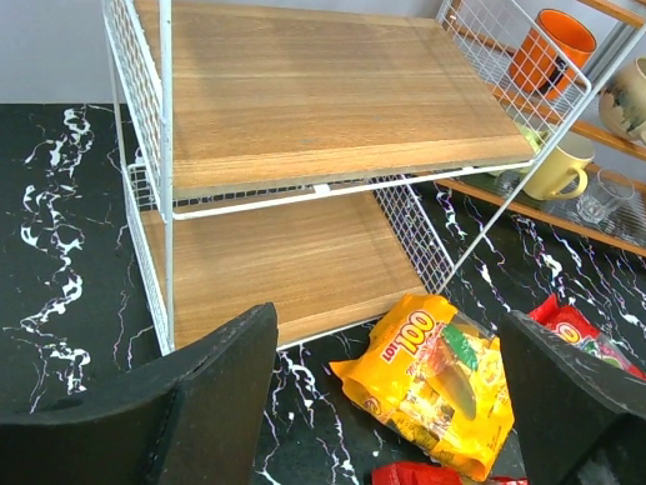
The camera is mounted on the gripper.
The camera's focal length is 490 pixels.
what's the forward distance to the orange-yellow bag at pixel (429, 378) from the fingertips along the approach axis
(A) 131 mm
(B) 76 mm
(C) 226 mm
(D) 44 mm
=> (A) 131 mm
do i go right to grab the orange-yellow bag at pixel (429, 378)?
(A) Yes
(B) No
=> (A) Yes
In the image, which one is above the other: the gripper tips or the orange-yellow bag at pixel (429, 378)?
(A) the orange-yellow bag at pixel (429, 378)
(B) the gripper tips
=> (B) the gripper tips
